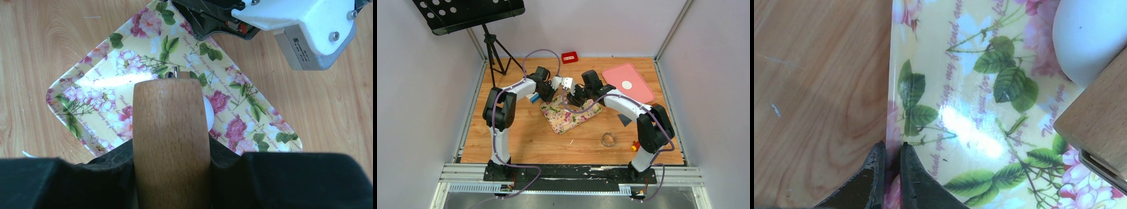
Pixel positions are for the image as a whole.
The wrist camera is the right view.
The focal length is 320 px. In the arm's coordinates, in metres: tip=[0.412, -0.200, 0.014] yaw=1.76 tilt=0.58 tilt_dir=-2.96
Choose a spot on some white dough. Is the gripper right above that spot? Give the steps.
White dough: at (1115, 0)
Spot straight below the gripper: (893, 148)
Offset right in the image: about 0.073 m
Offset up in the image: about 0.067 m
Image right, in the arm's axes = (cos(yaw), sin(yaw)) = (cos(1.76), sin(1.76)) = (-0.188, 0.982)
Image up, in the arm's axes = (-sin(yaw), cos(yaw)) = (-0.982, -0.188)
Move = offset right * image right + offset up * image up = 0.073 * (-0.188, 0.982) + 0.067 * (-0.982, -0.188) = (-0.080, 0.059) m
New position = tip + move = (0.412, -0.200) + (-0.080, 0.059) = (0.332, -0.141) m
Distance to move = sqrt((-0.080)^2 + 0.059^2) = 0.099 m
Lined up (within 0.02 m)? 0.099 >= 0.02, so no
